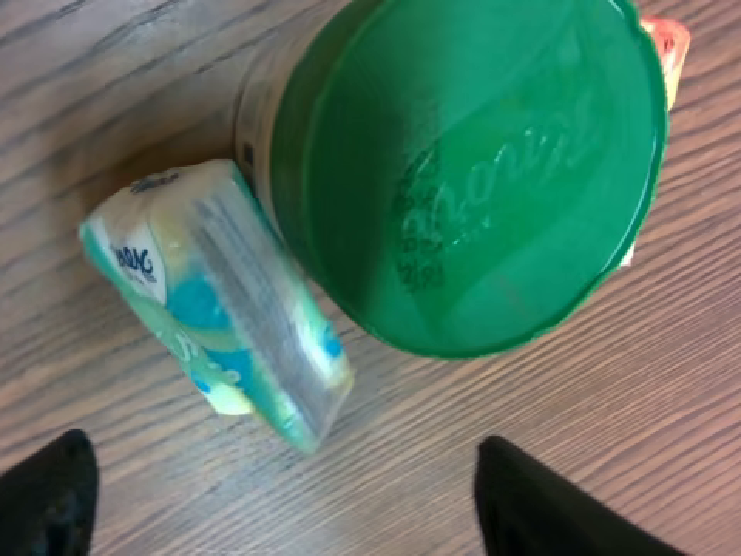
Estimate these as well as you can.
> I need to point straight at the pale green packet. How much left/right, how much up/down? Tell me briefly.
Roughly 0.024 metres to the left and 0.035 metres up.
> From the wrist camera view, how far is the green-lidded jar from the fingertips? Tell me briefly.
0.066 metres away.
> The pale green packet: how far in front of the fingers, along the direction the hand points? Tell me briefly.
Estimated 0.024 metres.
